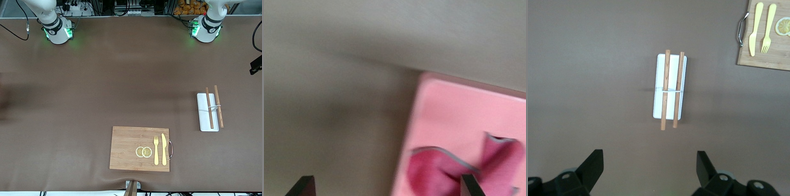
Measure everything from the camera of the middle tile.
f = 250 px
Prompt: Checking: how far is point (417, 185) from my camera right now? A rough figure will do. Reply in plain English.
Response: Relative to the camera, point (417, 185) sits at a depth of 361 mm.

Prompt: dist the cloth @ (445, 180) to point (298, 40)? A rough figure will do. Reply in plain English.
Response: Going straight from the cloth @ (445, 180) to point (298, 40) covers 279 mm.

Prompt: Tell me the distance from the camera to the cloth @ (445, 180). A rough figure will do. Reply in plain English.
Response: From where the picture was taken, the cloth @ (445, 180) is about 348 mm away.

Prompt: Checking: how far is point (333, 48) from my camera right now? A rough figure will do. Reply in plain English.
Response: The camera is separated from point (333, 48) by 336 mm.

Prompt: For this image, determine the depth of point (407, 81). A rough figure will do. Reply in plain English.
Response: Looking through the camera, point (407, 81) is about 346 mm away.

